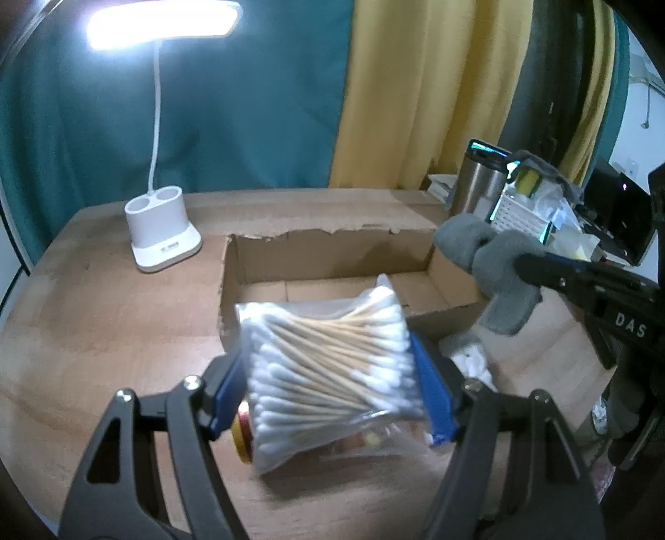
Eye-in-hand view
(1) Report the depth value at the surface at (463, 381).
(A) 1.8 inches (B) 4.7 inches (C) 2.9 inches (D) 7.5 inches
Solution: C
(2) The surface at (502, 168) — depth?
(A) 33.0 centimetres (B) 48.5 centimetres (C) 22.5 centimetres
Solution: A
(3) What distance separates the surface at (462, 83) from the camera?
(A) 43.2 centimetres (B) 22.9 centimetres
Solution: A
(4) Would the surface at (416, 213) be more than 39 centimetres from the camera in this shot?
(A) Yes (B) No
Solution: A
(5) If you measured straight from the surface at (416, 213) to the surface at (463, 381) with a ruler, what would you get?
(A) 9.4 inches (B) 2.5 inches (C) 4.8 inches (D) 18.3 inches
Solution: D
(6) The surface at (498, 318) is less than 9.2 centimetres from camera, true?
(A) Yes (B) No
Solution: B
